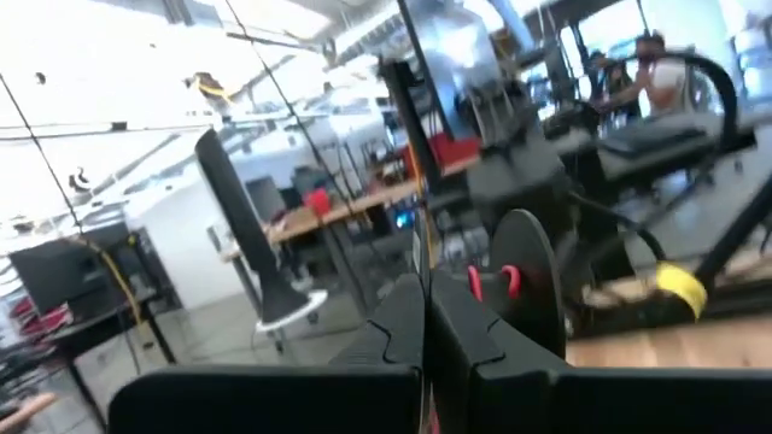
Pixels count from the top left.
The black round disc at <532, 312>: left or right of the hand?
[A] right
[B] left
A
Still short of the black round disc at <532, 312> after the jaws advance 20 cm straight ahead?
[A] Yes
[B] No
B
In this camera frame, is the black round disc at <532, 312> above or below where the gripper is pointing, i.e. should it move up or down?
[A] down
[B] up
A
